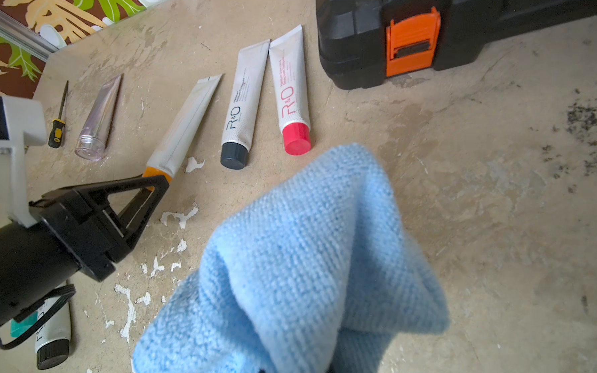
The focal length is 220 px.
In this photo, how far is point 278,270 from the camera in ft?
0.217

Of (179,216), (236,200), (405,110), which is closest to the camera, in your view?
(405,110)

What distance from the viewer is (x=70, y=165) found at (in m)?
0.404

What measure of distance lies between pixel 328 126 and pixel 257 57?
13.4 cm

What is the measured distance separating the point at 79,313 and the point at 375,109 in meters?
0.455

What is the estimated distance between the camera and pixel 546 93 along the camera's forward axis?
0.183m

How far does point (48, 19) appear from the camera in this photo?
0.535 metres

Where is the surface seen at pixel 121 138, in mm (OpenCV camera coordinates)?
(-297, -74, 369)

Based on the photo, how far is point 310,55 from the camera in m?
0.275

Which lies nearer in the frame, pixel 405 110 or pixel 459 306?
pixel 459 306

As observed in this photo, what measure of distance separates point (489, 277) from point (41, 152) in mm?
754

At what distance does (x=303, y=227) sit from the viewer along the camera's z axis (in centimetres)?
6.9

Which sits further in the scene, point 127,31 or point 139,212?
point 127,31

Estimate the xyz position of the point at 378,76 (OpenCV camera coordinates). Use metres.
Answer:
(0.074, -0.095, 0.212)

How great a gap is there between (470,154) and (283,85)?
0.186 m

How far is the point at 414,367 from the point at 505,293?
8.2 centimetres

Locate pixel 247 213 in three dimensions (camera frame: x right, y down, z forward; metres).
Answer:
(-0.018, 0.009, 0.079)

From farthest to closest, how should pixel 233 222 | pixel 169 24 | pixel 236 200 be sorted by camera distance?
pixel 169 24, pixel 236 200, pixel 233 222

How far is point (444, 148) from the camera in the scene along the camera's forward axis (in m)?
0.198

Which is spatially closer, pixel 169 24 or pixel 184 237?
pixel 184 237

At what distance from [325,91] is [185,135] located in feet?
0.578

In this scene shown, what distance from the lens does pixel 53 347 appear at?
27.0 centimetres

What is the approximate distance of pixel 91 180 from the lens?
0.370 metres
